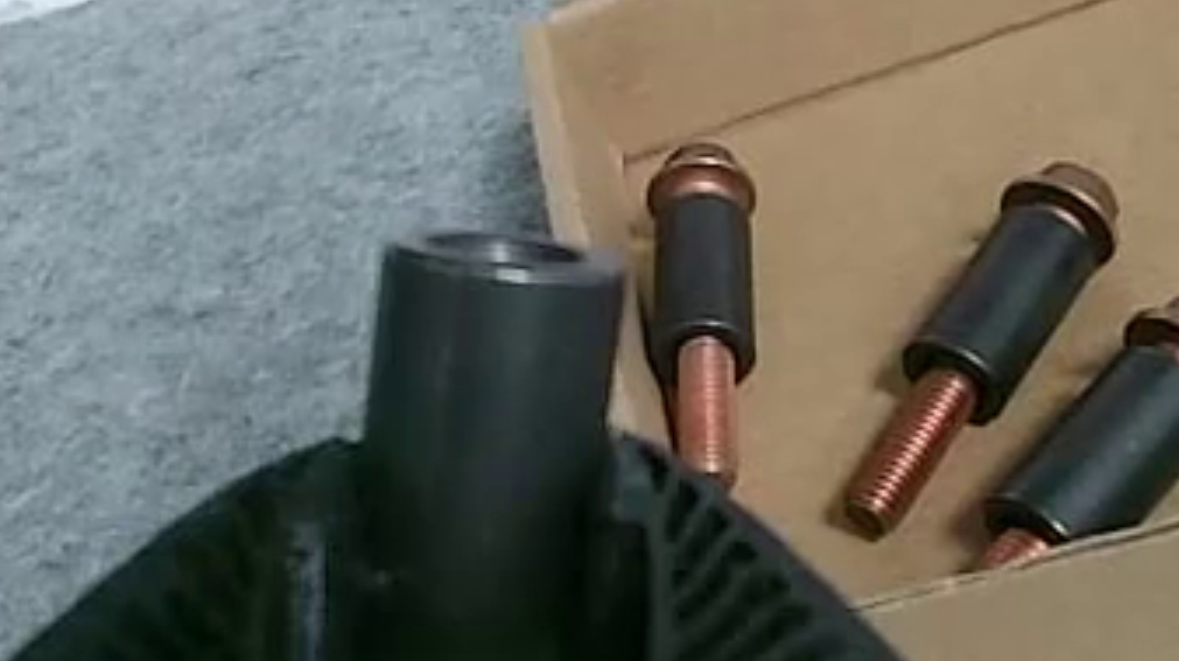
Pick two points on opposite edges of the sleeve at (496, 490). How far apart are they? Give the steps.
Physical span ≈ 1.9 cm
Opposite edges: (355, 472), (595, 503)
Span in pixels = √((595 - 355)² + (503 - 472)²) = 242 px
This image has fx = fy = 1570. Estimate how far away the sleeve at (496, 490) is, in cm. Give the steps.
Distance from the camera = focal length · physical span / span in pixels = 1570 · 1.9 / 242 = 12.3 cm
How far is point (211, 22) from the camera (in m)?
0.44
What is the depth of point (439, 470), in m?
0.12
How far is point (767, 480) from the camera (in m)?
0.26
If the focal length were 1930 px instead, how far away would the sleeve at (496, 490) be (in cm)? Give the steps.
Distance from the camera = focal length · physical span / span in pixels = 1930 · 1.9 / 242 = 15.2 cm
